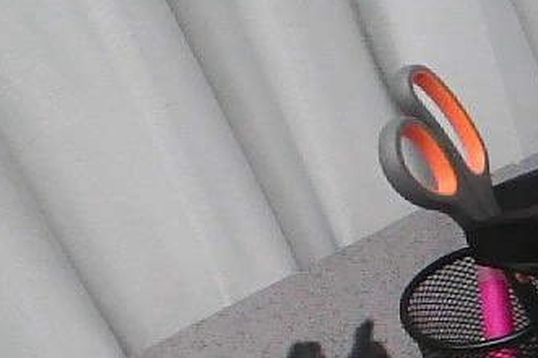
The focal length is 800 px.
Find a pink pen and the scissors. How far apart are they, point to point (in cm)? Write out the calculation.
Pink pen: pixel (494, 293), depth ≈ 41.9 cm
Scissors: pixel (459, 187), depth ≈ 35.7 cm
Offset in the image plane ≈ 6.3 cm
Depth offset = 41.9 - 35.7 = 6.2 cm
Total distance = sqrt(offset in the image plane^2 + depth offset^2) = sqrt(6.3^2 + 6.2^2) = 8.8 cm
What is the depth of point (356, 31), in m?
0.666
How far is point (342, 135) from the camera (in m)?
0.665
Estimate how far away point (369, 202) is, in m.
0.696
